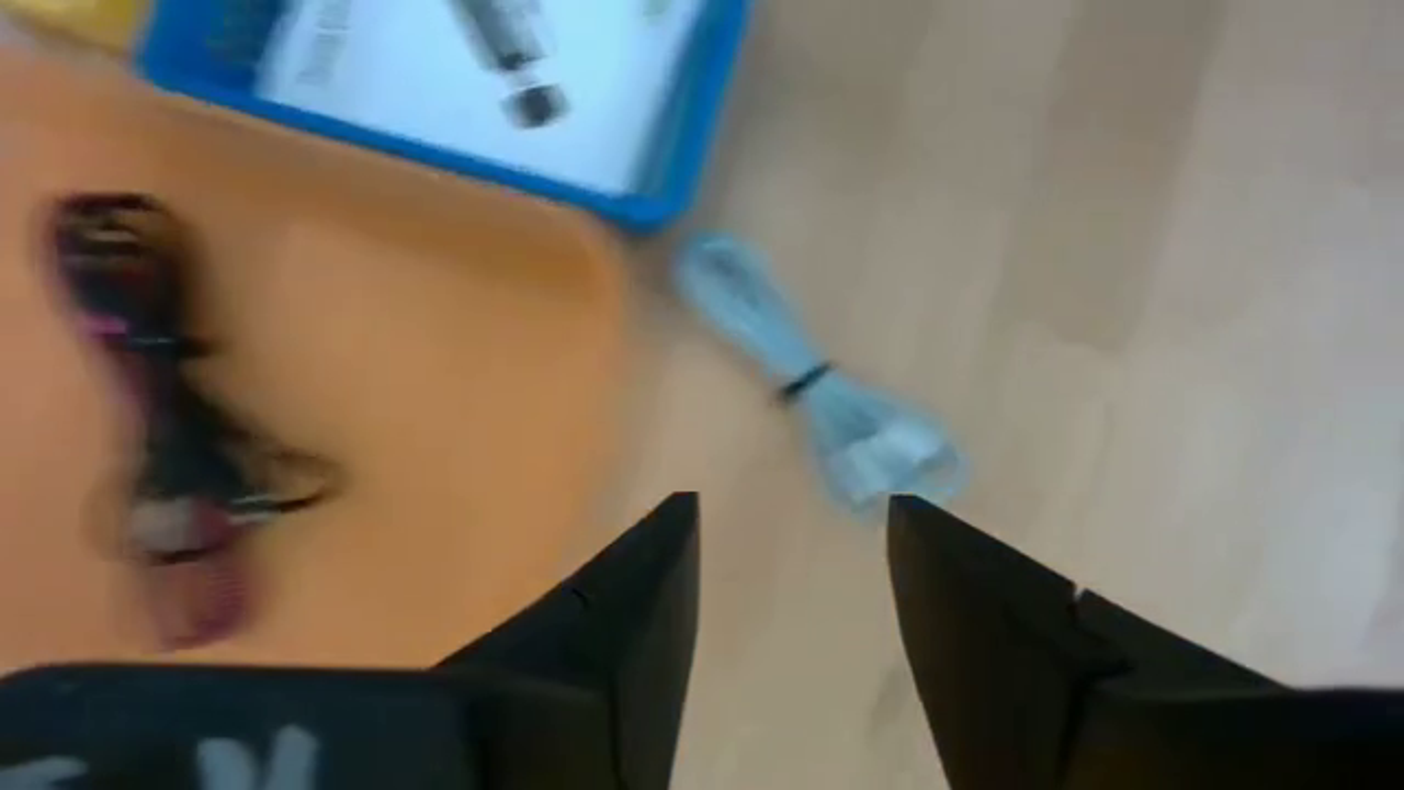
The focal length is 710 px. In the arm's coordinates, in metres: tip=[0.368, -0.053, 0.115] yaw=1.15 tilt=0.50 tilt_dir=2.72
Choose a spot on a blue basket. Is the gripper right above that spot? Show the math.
Blue basket: at (207, 40)
Going straight down, the gripper lands at: (741, 517)
Offset right in the image ≈ -0.149 m
Offset up in the image ≈ 0.130 m
Image right, in the arm's axes = (cos(yaw), sin(yaw)) = (cos(1.15), sin(1.15)) = (0.408, 0.913)
Image up, in the arm's axes = (-sin(yaw), cos(yaw)) = (-0.913, 0.408)
Move = offset right × image right + offset up × image up = -0.149 × (0.408, 0.913) + 0.130 × (-0.913, 0.408) = (-0.179, -0.083) m
Goal = tip + move = (0.368, -0.053) + (-0.179, -0.083) = (0.189, -0.136) m
Length of the move = √((-0.179)² + (-0.083)²) = 0.197 m
Lined up (within 0.02 m)? 0.197 ≥ 0.02, so no
